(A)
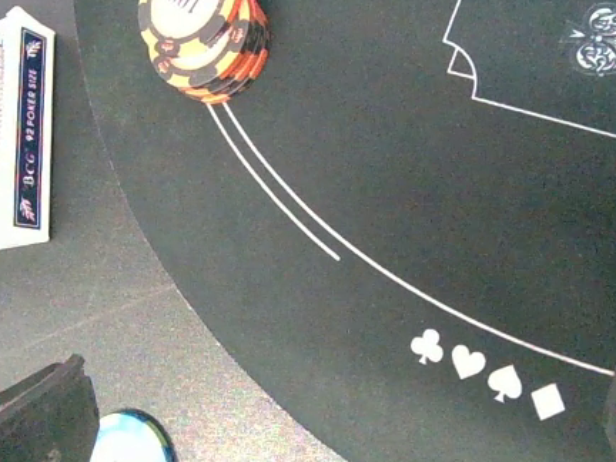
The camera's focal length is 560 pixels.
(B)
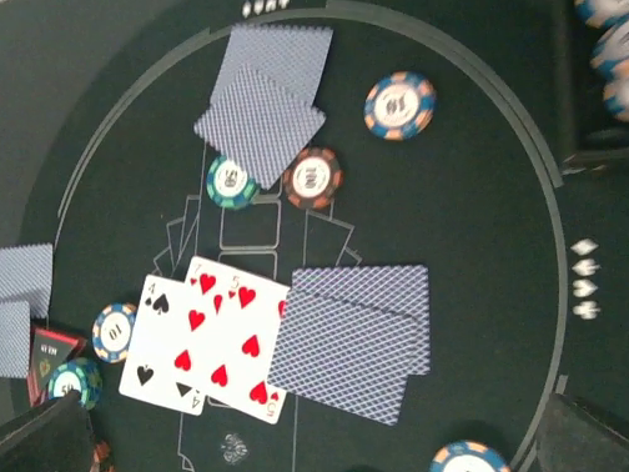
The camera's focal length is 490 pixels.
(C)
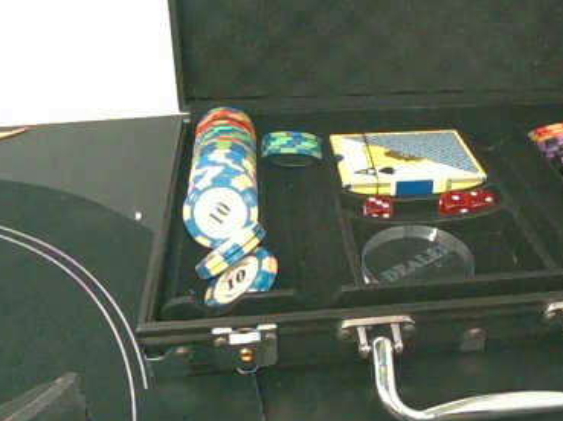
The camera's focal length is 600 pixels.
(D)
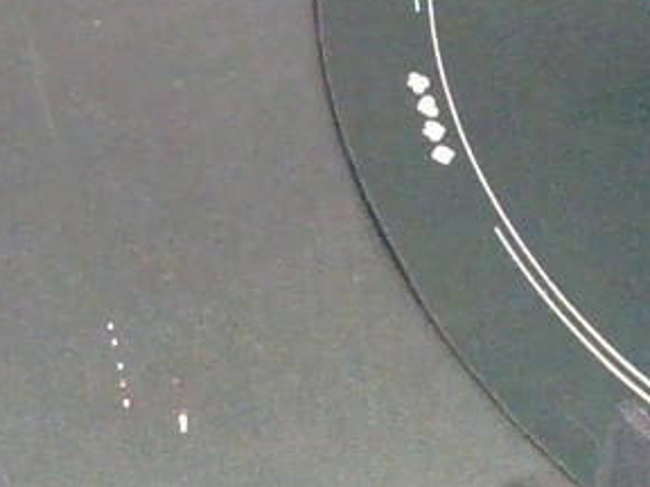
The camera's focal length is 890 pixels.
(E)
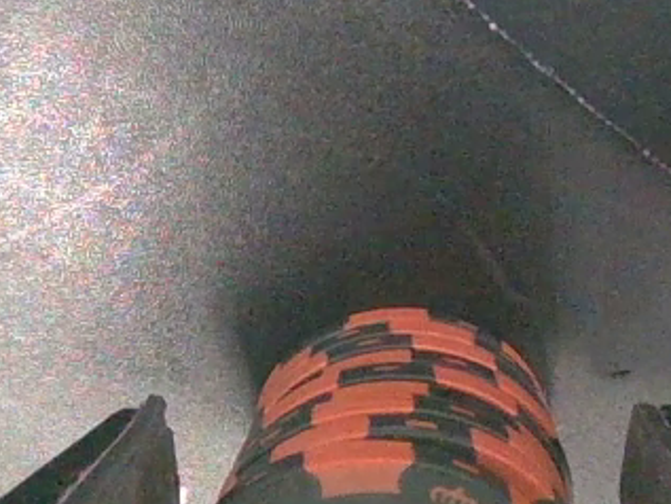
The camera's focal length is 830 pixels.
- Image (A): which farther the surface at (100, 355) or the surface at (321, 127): The surface at (100, 355)
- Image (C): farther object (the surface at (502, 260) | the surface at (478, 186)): The surface at (478, 186)
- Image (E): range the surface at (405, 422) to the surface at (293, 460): 1.1 cm
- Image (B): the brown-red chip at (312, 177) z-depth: 31.8 cm
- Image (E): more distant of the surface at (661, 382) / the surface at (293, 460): The surface at (661, 382)
